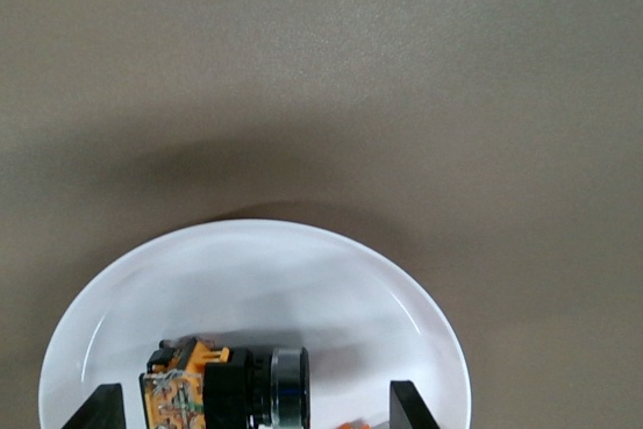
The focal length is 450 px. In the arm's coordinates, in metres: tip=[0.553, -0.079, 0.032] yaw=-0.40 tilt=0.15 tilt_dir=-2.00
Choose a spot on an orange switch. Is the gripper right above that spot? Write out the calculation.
Orange switch: pixel (227, 394)
Going straight down, the gripper lands at: (261, 335)
Gap right in the image ~ -0.013 m
Gap up in the image ~ -0.011 m
Image right, in the arm's axes = (cos(yaw), sin(yaw)) = (cos(-0.40), sin(-0.40)) = (0.921, -0.389)
Image up, in the arm's axes = (-sin(yaw), cos(yaw)) = (0.389, 0.921)
Move = gap right * image right + gap up * image up = -0.013 * (0.921, -0.389) + (-0.011) * (0.389, 0.921) = (-0.016, -0.005) m
Target = tip + move = (0.553, -0.079) + (-0.016, -0.005) = (0.537, -0.084) m
Distance to move = sqrt((-0.016)**2 + (-0.005)**2) = 0.017 m
Lined up (within 0.02 m)? 0.017 < 0.02, so yes
